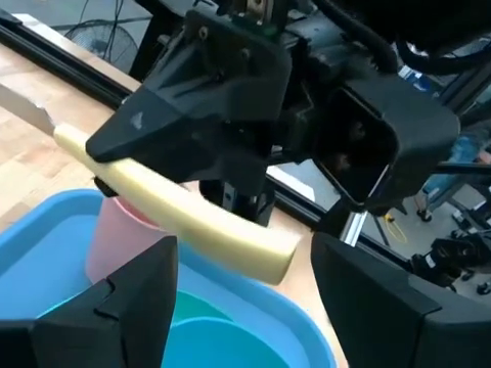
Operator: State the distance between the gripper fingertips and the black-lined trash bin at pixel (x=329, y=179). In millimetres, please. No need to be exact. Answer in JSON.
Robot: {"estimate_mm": null}
Operator: In this picture, how far from the camera is the pink cup (millimetres)? No need to be exact. Answer in JSON.
Robot: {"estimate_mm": 260}
Operator: Point to a knife. Answer in JSON.
Robot: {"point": [187, 209]}
